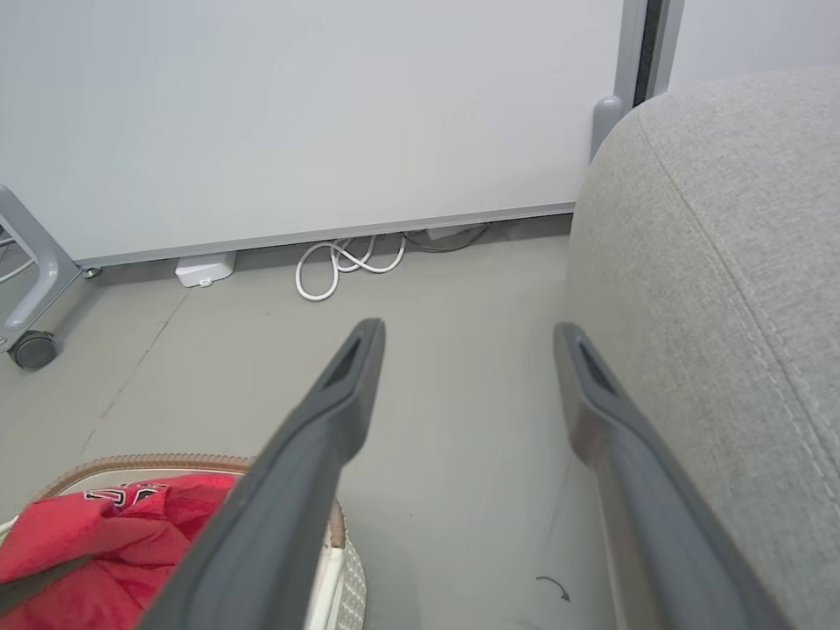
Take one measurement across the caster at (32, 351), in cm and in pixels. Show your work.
Physical span ≈ 6.7 cm
Edge pixels: (18, 366), (51, 333)
Apparent span = √((51 − 18)² + (366 − 333)²) = 47 px
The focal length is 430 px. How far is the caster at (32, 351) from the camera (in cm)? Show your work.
Distance = focal length × physical span / apparent span = 430 × 6.7 / 47 = 61.3 cm
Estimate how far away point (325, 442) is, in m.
0.07
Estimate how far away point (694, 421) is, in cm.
17.5
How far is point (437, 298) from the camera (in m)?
0.68
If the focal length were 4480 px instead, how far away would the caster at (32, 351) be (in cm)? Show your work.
Distance = focal length × physical span / apparent span = 4480 × 6.7 / 47 = 638.6 cm
